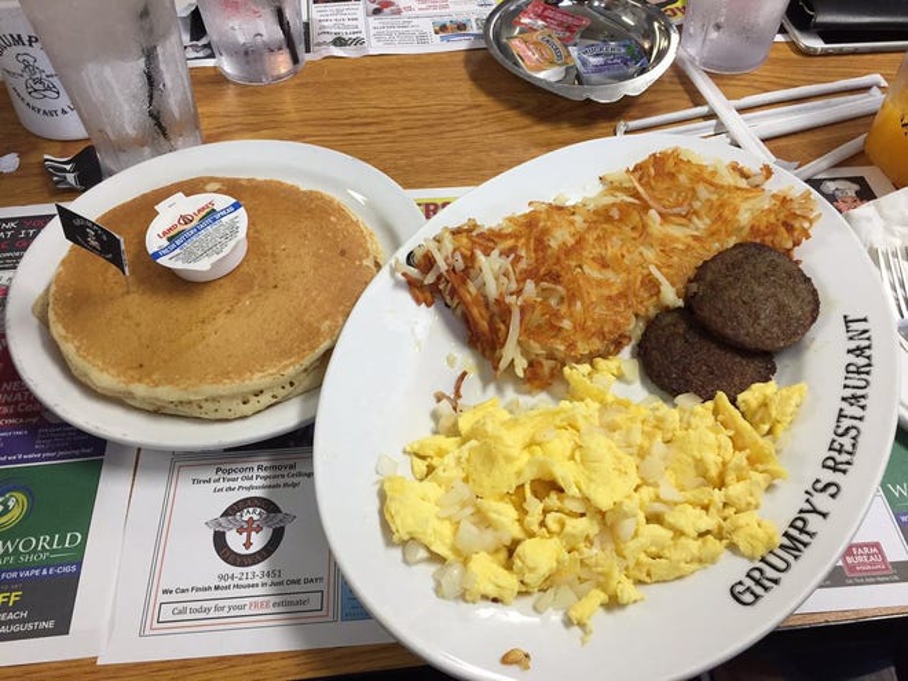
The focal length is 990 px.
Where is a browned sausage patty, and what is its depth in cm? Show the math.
Pixel: (698, 358)
Edge pixels: (640, 340), (768, 380)
Size in the image = √((768 − 640)² + (380 − 340)²) = 134 px
Actual size ≈ 6.6 cm
Distance from the camera = focal length × actual size / size in the image = 990 × 6.6 / 134 = 48.8 cm
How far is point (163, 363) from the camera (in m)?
0.465
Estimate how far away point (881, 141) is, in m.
0.612
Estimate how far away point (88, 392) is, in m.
0.477
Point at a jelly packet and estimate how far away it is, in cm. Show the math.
Pixel: (608, 61)
Edge pixels: (574, 61), (647, 59)
Size in the image = √((647 − 574)² + (61 − 59)²) = 73 px
Actual size ≈ 5.0 cm
Distance from the camera = focal length × actual size / size in the image = 990 × 5.0 / 73 = 67.8 cm
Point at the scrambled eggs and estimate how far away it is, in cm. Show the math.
Pixel: (589, 490)
Edge pixels: (391, 523), (775, 461)
Size in the image = √((775 − 391)² + (523 − 461)²) = 389 px
Actual size ≈ 16.8 cm
Distance from the camera = focal length × actual size / size in the image = 990 × 16.8 / 389 = 42.8 cm
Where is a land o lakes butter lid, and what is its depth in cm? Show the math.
Pixel: (198, 235)
Edge pixels: (145, 240), (245, 231)
Size in the image = √((245 − 145)² + (240 − 231)²) = 100 px
Actual size ≈ 5.0 cm
Distance from the camera = focal length × actual size / size in the image = 990 × 5.0 / 100 = 49.5 cm
